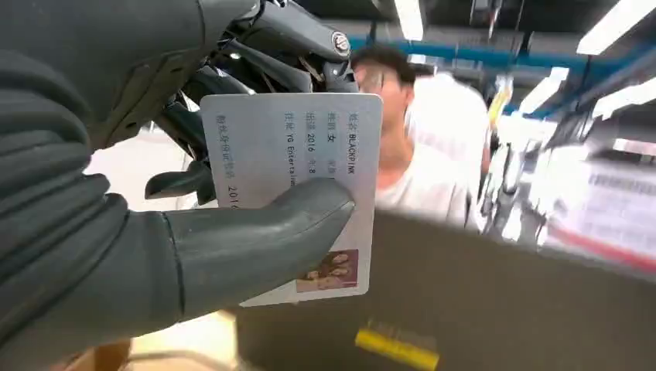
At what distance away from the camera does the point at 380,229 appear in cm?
24.8
